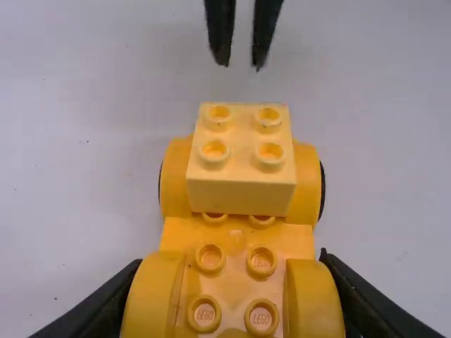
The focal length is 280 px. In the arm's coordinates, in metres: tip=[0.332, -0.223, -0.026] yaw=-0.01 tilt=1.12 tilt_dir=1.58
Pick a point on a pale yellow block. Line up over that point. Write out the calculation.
Pale yellow block: at (242, 159)
Where the gripper would land: (232, 271)
Error right in the image ≈ 0.004 m
Error up in the image ≈ 0.023 m
Image right, in the arm's axes = (cos(yaw), sin(yaw)) = (cos(-0.01), sin(-0.01)) = (1.000, -0.010)
Image up, in the arm's axes = (-sin(yaw), cos(yaw)) = (0.010, 1.000)
Move = error right * image right + error up * image up = 0.004 * (1.000, -0.010) + 0.023 * (0.010, 1.000) = (0.004, 0.023) m
New position = tip + move = (0.332, -0.223) + (0.004, 0.023) = (0.336, -0.200) m
Distance to move = sqrt(0.004^2 + 0.023^2) = 0.023 m
Lined up already (within 0.02 m)? 0.023 >= 0.02, so no
